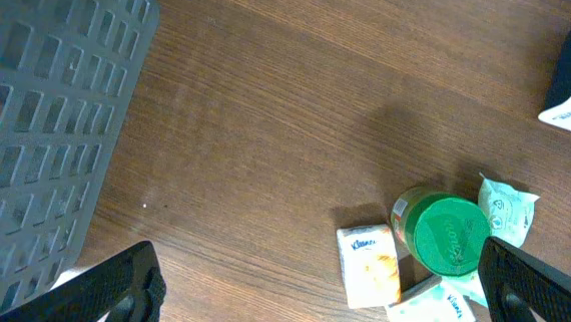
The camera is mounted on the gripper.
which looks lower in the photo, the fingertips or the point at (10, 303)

The point at (10, 303)

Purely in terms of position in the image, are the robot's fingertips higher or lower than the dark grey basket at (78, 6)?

Lower

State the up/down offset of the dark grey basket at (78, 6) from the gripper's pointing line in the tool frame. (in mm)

59 millimetres up

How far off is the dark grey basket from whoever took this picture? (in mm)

217 millimetres

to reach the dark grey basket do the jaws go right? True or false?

False

